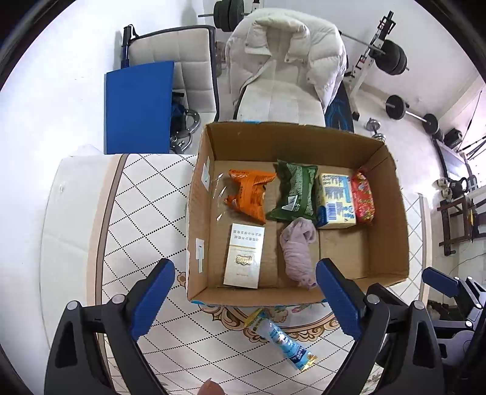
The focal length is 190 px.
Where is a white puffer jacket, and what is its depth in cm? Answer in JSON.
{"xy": [250, 46], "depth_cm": 63.7}
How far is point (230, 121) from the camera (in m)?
0.265
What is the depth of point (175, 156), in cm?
37.8
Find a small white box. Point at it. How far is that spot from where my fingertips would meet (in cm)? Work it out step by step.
Where the fingertips would meet: at (243, 255), depth ≈ 13.1 cm
Small white box: at (242, 272), depth ≈ 29.3 cm
Forward = object depth - fingertip depth = 29.3 - 13.1 = 16.2 cm
Right of the fingertips ≈ -0.3 cm
Down from the fingertips ≈ 7.3 cm
Straight-line distance = √(forward² + right² + down²) = √(16.2² + (-0.3)² + 7.3²) = 17.8 cm
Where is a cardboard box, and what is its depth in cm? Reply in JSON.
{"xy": [372, 254], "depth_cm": 30.8}
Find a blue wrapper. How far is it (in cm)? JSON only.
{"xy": [258, 323], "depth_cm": 27.5}
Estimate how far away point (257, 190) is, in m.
0.305
